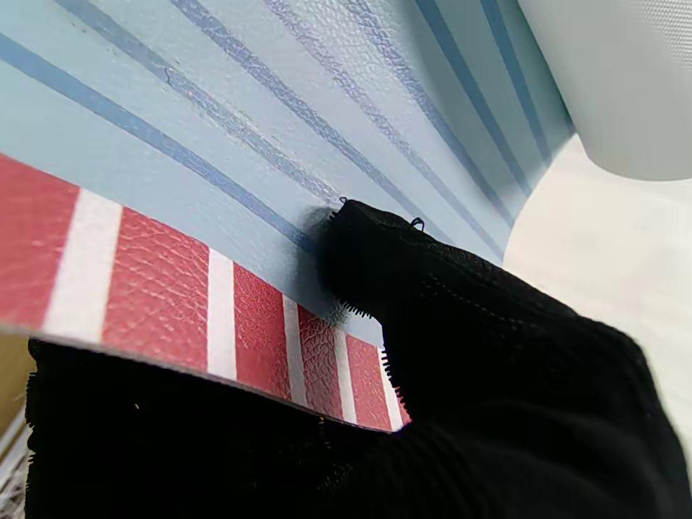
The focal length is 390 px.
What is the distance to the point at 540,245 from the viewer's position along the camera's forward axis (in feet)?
1.776

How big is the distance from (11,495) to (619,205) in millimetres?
686

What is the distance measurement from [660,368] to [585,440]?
552 mm

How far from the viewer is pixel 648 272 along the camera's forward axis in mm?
526

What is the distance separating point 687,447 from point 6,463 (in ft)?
2.064

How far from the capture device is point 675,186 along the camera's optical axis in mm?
555

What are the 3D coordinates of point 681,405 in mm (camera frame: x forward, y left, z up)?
(475, -373, -164)

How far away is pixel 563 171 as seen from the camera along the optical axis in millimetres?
574

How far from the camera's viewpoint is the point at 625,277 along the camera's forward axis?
525 millimetres

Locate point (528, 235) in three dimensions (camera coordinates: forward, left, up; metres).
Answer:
(0.547, -0.238, 0.032)

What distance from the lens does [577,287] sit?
52.2 centimetres

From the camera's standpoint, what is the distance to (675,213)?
0.544 metres

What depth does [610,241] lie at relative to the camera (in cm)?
53.9

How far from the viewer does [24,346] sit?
0.669 ft

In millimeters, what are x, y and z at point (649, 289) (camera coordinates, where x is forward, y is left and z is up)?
(519, -369, -37)

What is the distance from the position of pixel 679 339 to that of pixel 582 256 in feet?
0.449
